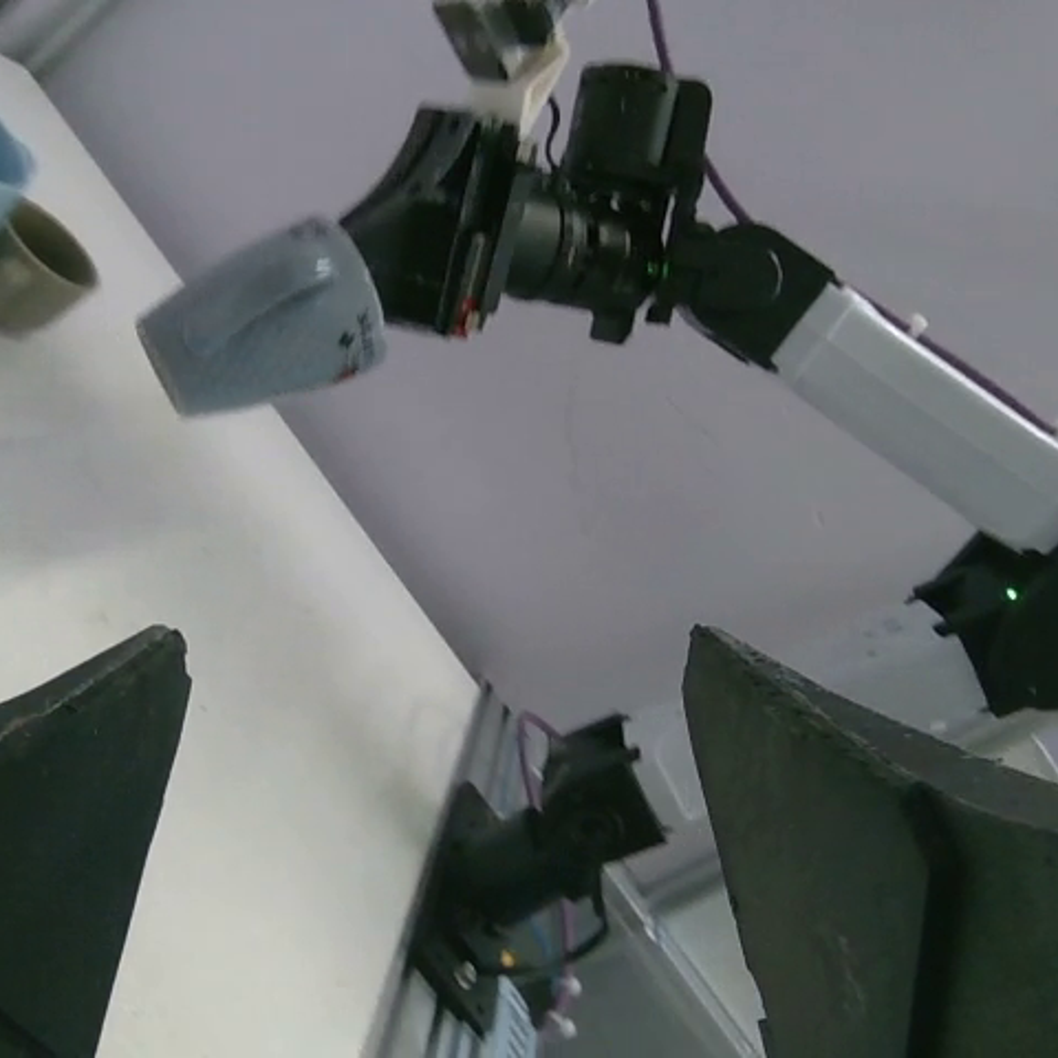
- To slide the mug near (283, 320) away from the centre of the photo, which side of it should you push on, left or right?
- Right.
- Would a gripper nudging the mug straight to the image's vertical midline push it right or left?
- Right.
